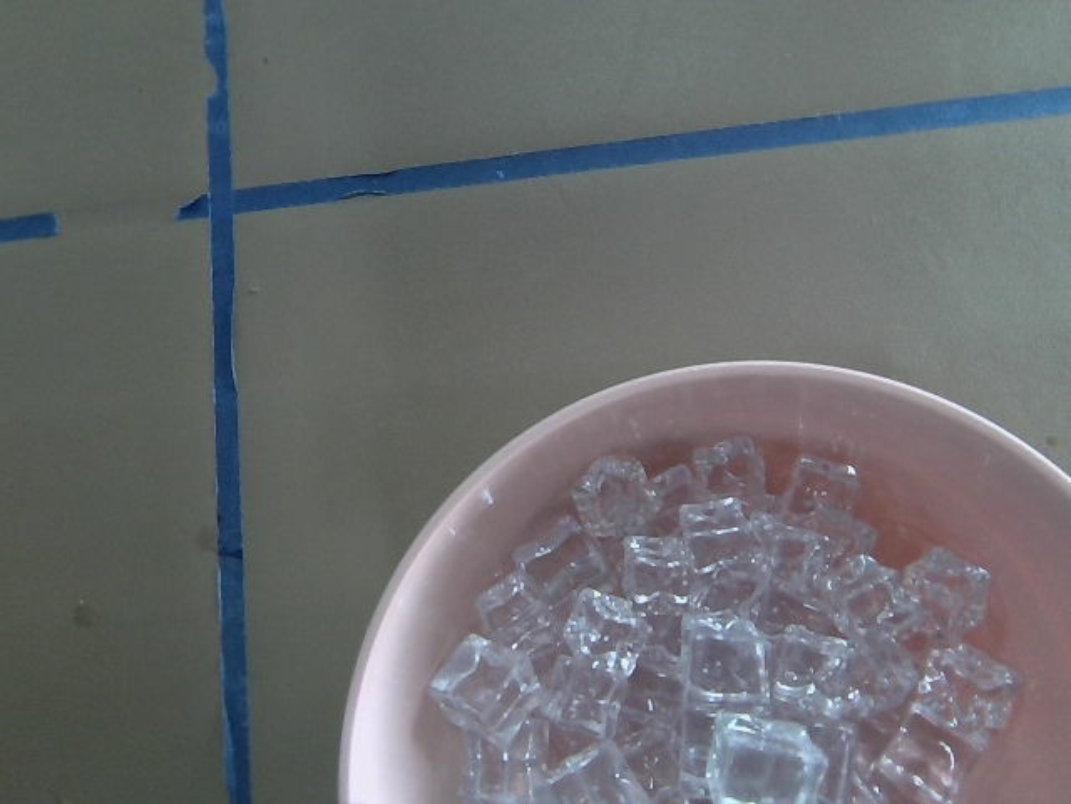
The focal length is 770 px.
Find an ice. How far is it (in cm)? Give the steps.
Position in the image: (486, 687)
Endpoints: (448, 659), (526, 715)
Size in the image = √((526 − 448)² + (715 − 659)²) = 96 px
True size ≈ 2.9 cm
Depth = focal length × true size ÷ size in the image = 770 × 2.9 ÷ 96 = 23.3 cm
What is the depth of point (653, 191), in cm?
29.6
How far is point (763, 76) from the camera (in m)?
0.29
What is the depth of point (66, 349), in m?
0.32
